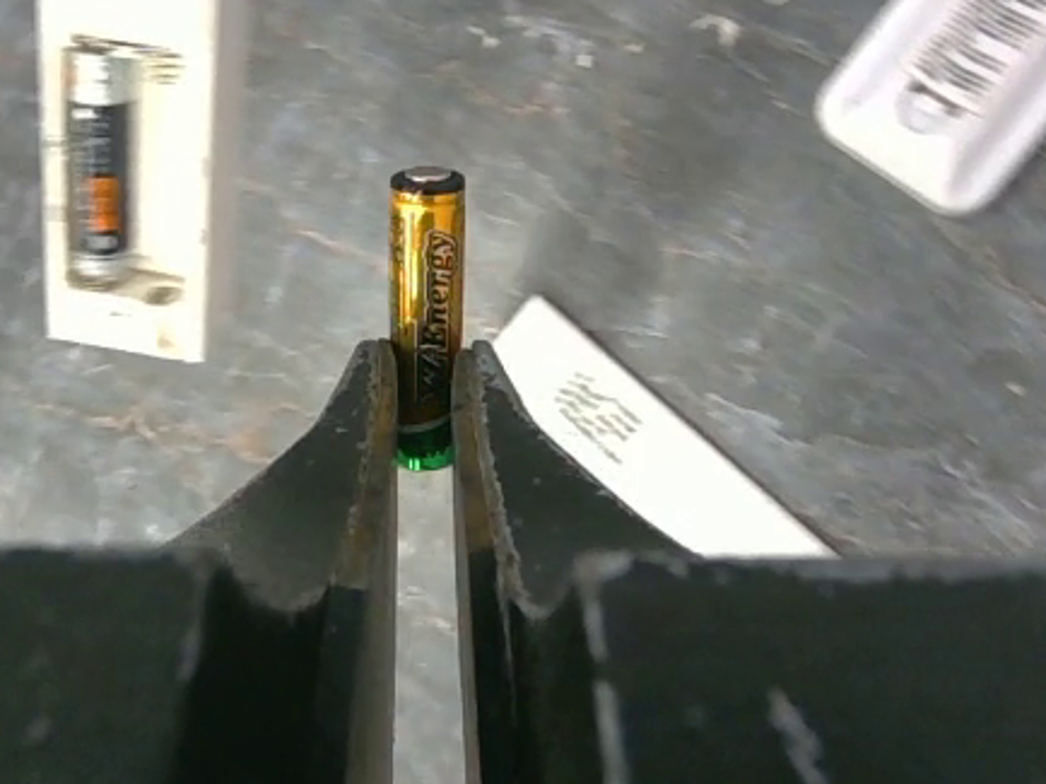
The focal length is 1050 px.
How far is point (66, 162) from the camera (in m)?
0.180
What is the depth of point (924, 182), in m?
0.259
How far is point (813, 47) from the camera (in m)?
0.290
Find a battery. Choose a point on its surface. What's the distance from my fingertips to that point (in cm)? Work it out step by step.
Where the fingertips would meet: at (429, 360), depth ≈ 15.0 cm
Battery: at (427, 189), depth ≈ 13.7 cm
Ahead = object depth - fingertip depth = 13.7 - 15.0 = -1.3 cm
Right of the fingertips ≈ 0.0 cm
Down from the fingertips ≈ -2.4 cm
Straight-line distance = √(ahead² + right² + down²) = √((-1.3)² + 0.0² + (-2.4)²) = 2.7 cm
